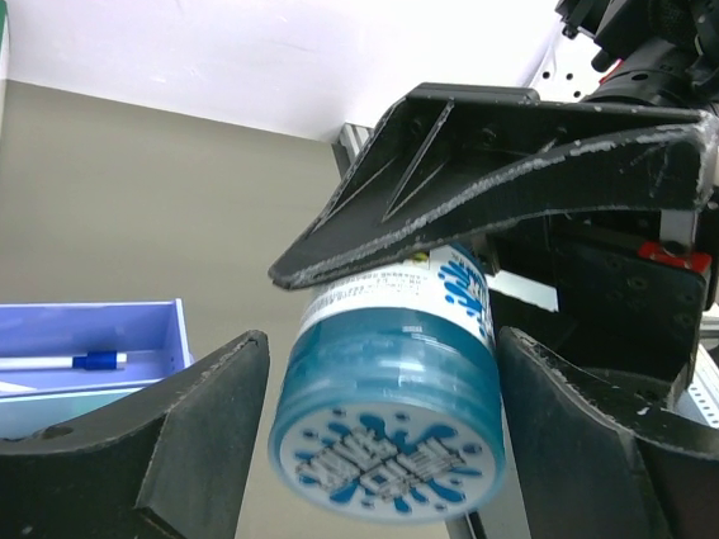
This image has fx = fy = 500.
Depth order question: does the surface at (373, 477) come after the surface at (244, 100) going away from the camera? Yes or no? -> no
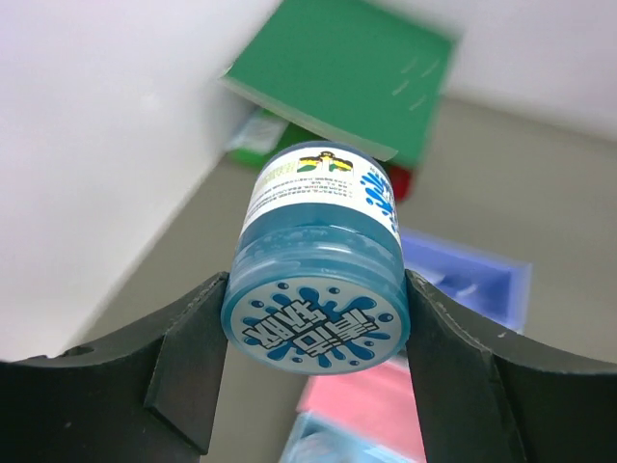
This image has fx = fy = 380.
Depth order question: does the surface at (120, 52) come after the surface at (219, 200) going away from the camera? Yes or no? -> no
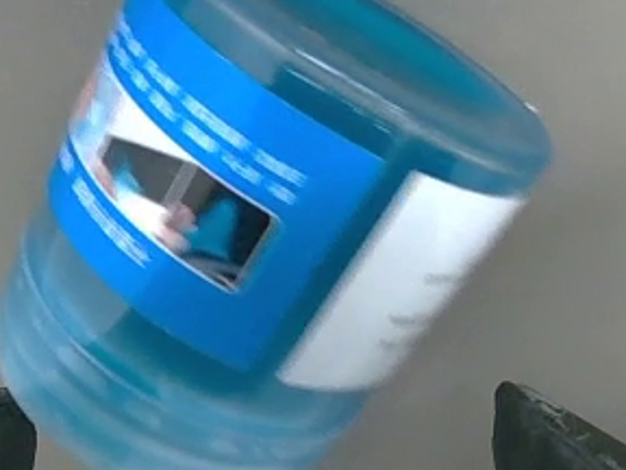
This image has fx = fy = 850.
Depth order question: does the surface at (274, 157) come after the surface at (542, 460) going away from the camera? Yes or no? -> no
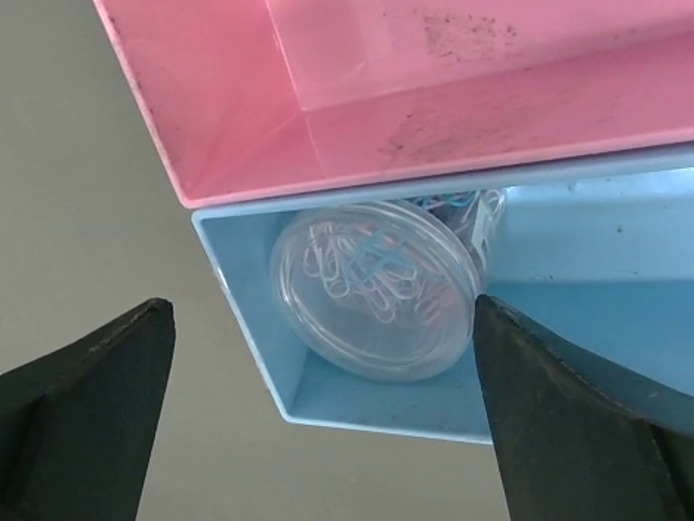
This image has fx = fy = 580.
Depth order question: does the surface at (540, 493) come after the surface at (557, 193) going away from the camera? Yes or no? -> no
